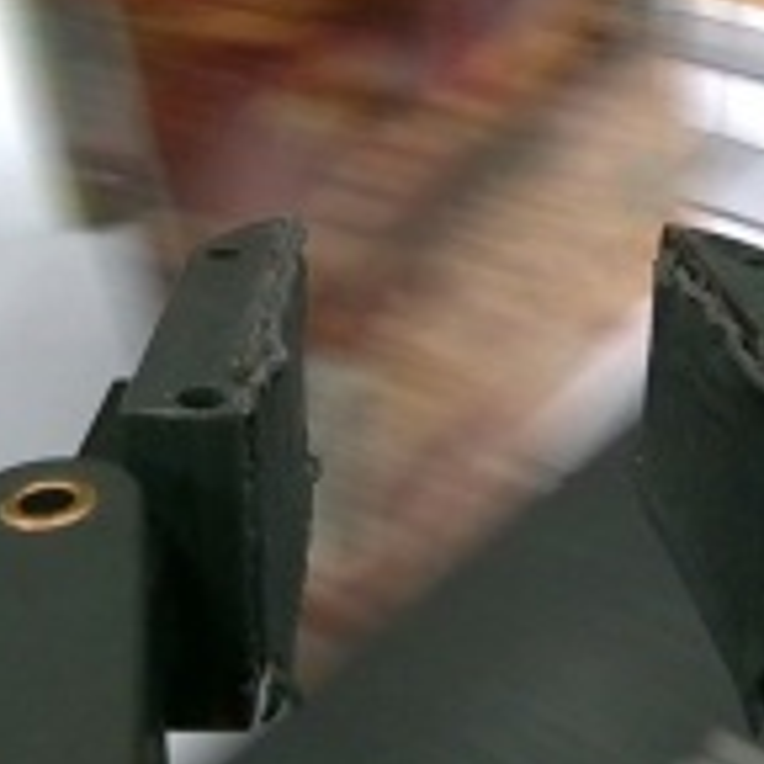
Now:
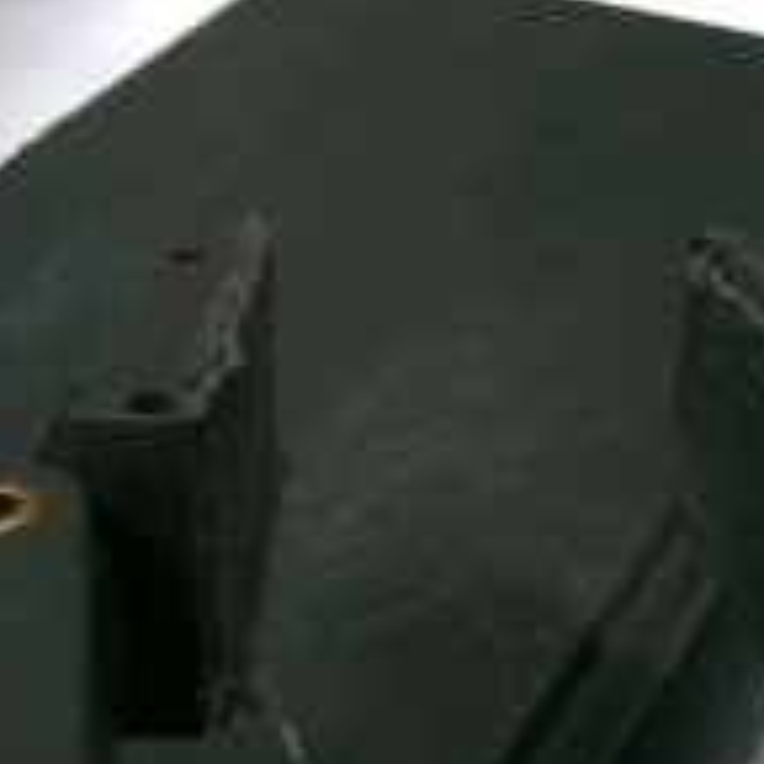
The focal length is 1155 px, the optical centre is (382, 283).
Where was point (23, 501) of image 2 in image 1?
on the gripper
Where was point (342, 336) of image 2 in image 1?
out of view
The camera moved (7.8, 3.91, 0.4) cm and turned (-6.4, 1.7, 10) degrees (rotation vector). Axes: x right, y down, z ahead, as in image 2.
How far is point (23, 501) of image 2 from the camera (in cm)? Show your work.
Same point in image 1: it moves with the camera, so can't triangulate
Estimated depth ≈ 7.2 cm
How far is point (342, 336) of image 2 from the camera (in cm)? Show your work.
Same point in image 1: out of view, so can't triangulate
Estimated depth ≈ 15.9 cm
